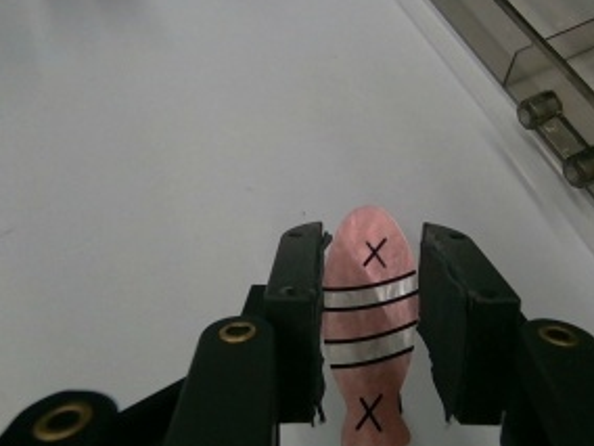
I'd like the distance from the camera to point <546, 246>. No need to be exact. 14 centimeters
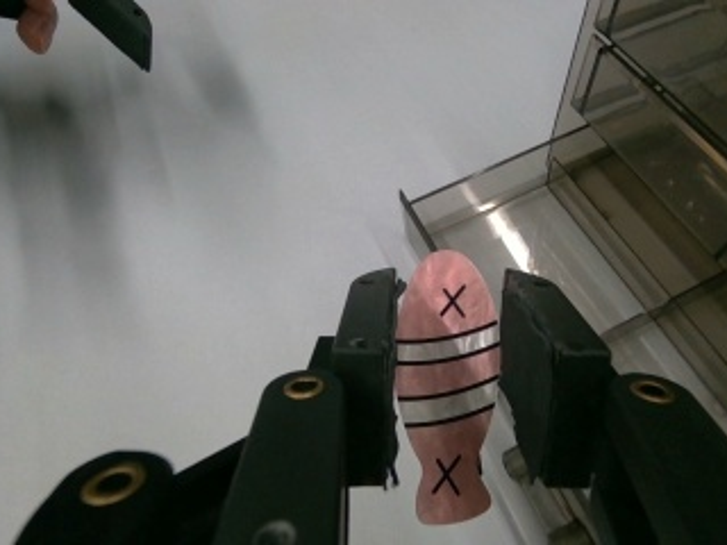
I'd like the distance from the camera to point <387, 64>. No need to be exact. 27 centimeters
